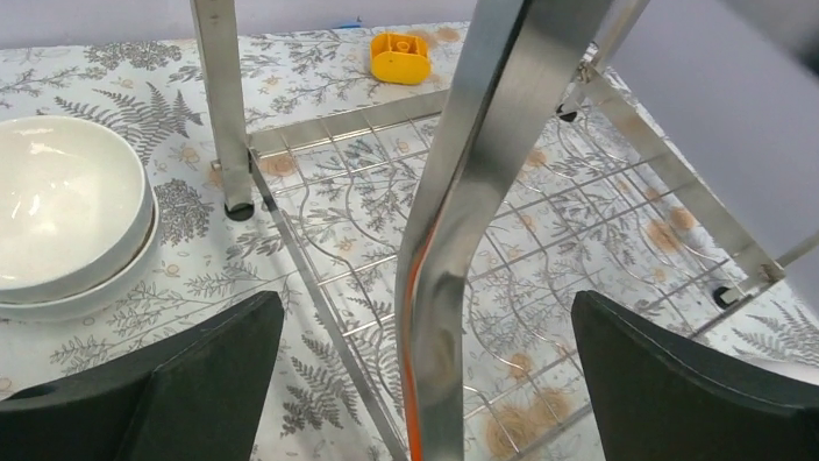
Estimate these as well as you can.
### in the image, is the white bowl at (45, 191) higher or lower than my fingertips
higher

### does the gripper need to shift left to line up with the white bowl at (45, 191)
yep

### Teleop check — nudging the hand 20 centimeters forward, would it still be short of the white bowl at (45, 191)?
nope

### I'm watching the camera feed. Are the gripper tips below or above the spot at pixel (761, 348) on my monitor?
above

